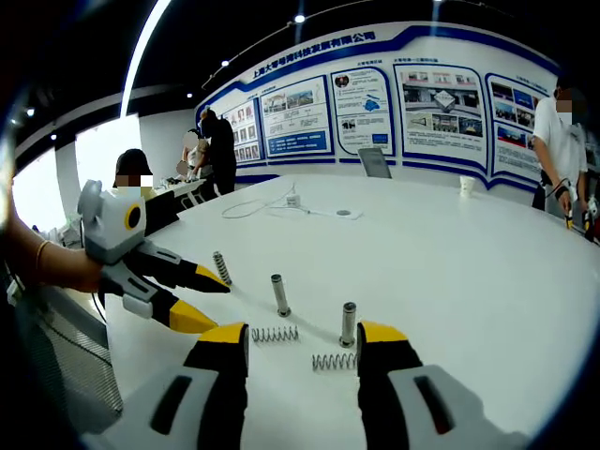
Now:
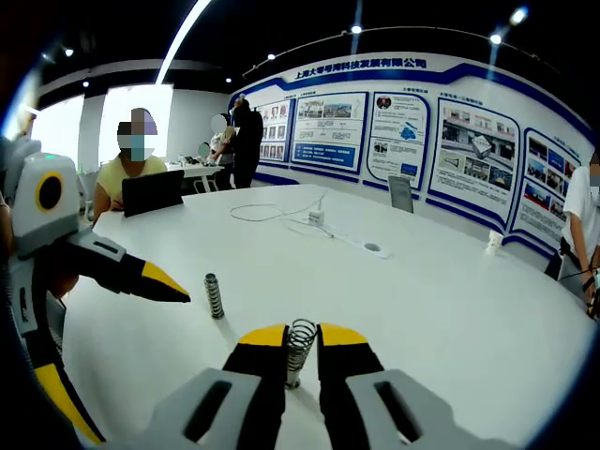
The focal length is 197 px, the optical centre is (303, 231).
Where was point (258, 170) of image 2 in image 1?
[238, 173]
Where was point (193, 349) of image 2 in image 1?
[215, 307]
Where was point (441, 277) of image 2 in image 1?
[407, 223]
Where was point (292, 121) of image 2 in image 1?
[259, 119]
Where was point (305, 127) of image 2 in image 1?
[273, 121]
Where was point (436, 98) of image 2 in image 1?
[391, 66]
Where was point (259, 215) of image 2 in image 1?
[246, 211]
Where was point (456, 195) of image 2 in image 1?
[430, 152]
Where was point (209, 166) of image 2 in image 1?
[192, 182]
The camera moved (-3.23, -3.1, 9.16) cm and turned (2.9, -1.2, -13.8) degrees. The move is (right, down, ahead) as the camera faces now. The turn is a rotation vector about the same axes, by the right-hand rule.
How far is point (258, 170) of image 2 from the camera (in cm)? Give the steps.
Match in image 1: (238, 173)
Lens distortion: small
Corrected for the turn = (238, 173) rotated by (-2.9, 1.2, 13.8) degrees = (258, 171)
Disparity in y = 171 - 170 = 1 px, too small to triangulate
Depth by eye: about 357.4 cm
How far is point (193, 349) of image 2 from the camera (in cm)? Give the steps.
Match in image 1: (215, 307)
Lens distortion: too large to triangulate
Depth by eye: about 15.0 cm
